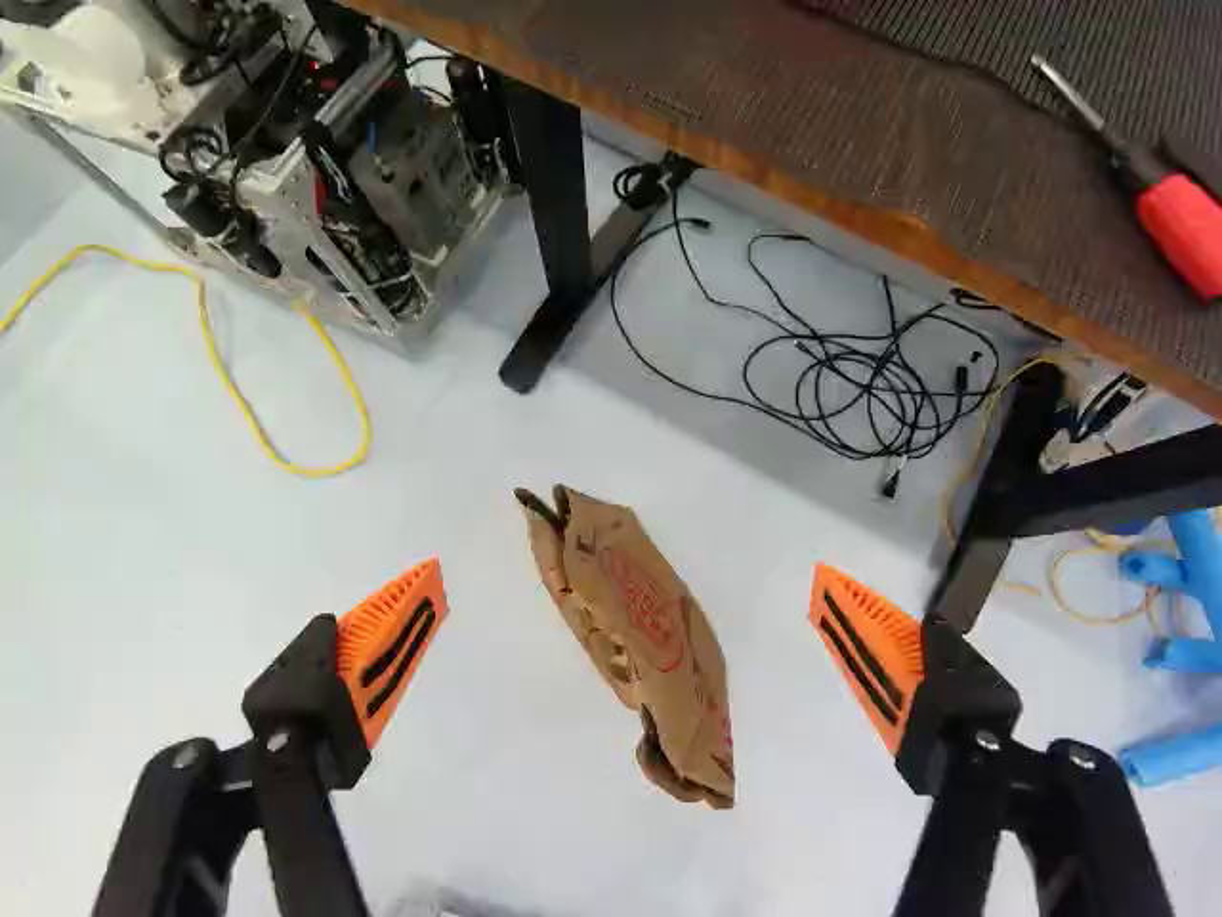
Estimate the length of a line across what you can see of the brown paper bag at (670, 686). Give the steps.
True span ≈ 34.7 cm
Edges: (564, 487), (732, 803)
Span in pixels = √((732 - 564)² + (803 - 487)²) = 358 px
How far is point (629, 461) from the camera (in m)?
0.845
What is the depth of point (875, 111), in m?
0.233
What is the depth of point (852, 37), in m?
0.246
